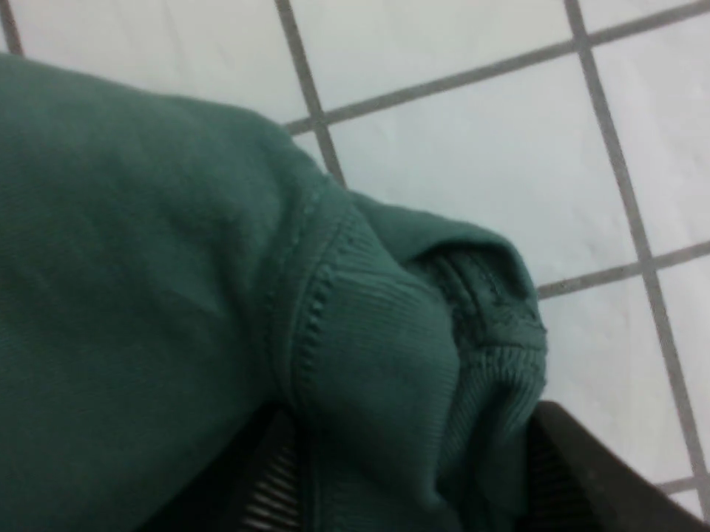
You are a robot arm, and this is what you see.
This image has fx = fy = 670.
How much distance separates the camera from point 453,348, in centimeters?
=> Estimated at 10.3 centimeters.
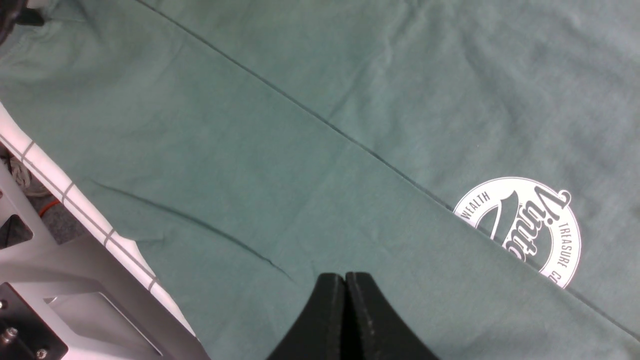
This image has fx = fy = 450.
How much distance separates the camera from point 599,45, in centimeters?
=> Estimated at 30.7 centimeters.
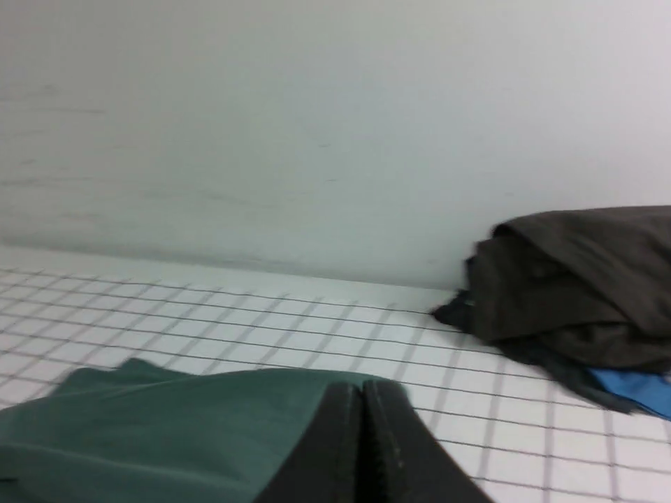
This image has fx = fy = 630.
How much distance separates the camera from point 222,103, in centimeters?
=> Estimated at 86.3 centimeters.
